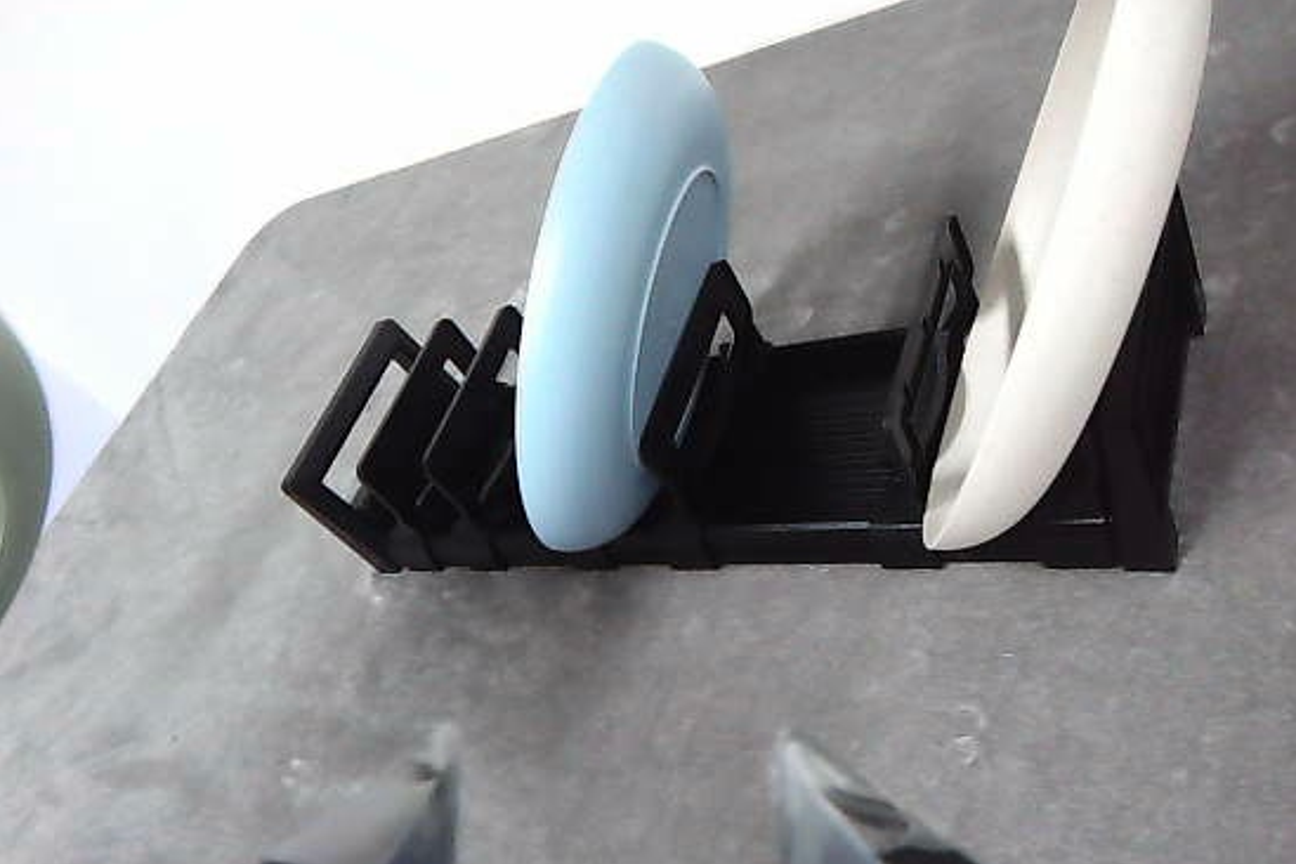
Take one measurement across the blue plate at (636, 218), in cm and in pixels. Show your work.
Physical size ≈ 17.9 cm
Edge pixels: (545, 541), (685, 61)
Size in pixels = sqrt((685 - 545)^2 + (541 - 61)^2) = 500 px
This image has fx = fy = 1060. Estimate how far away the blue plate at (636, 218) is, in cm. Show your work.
Depth = focal length * physical size / size in pixels = 1060 * 17.9 / 500 = 37.9 cm
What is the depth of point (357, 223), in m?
0.900
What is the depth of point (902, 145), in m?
0.563
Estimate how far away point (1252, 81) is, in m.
0.457
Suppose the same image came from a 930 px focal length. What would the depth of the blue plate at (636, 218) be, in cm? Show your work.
Depth = focal length * physical size / size in pixels = 930 * 17.9 / 500 = 33.3 cm
